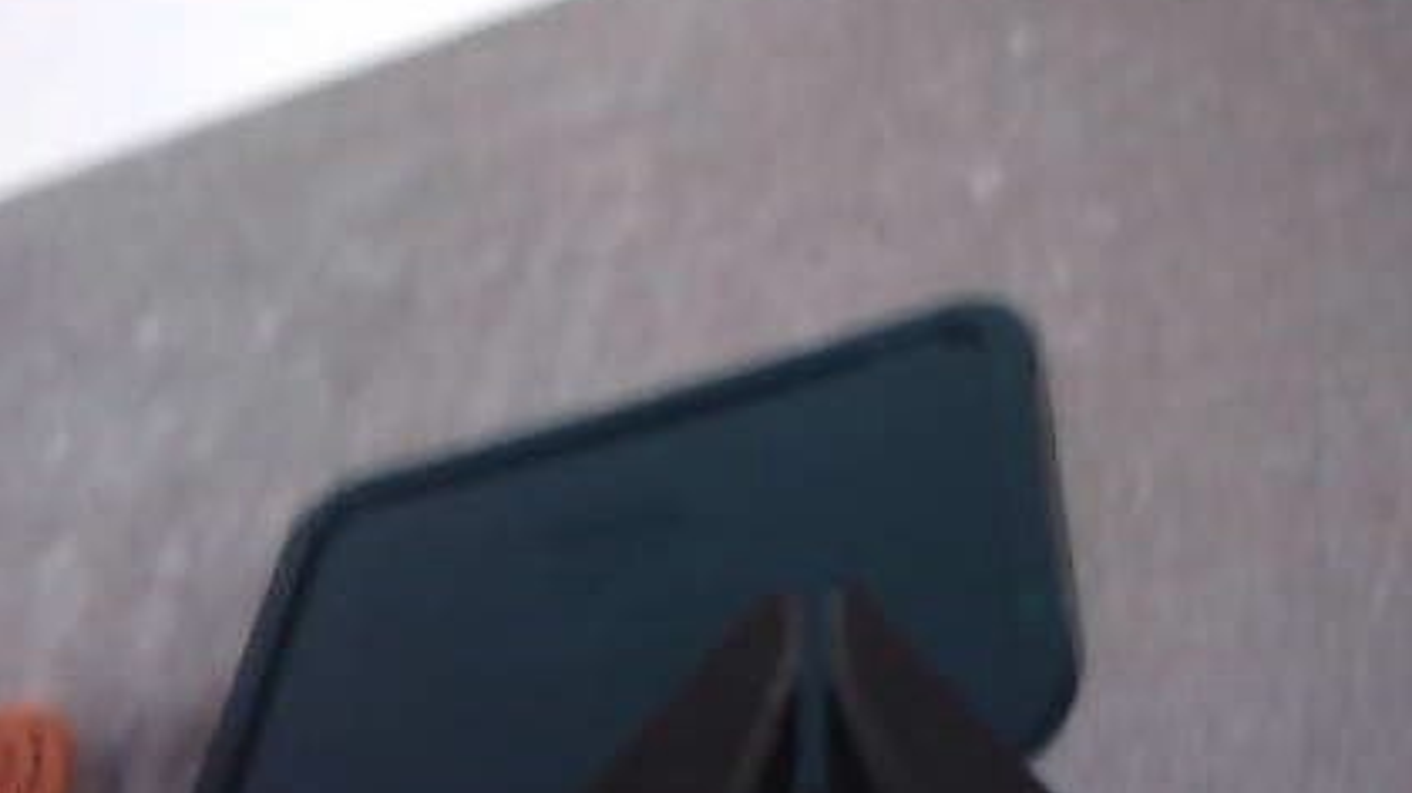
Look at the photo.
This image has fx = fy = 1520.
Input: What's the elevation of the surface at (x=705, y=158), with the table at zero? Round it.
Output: It's 0 centimeters up.
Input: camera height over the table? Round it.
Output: The camera is at 31 centimeters.
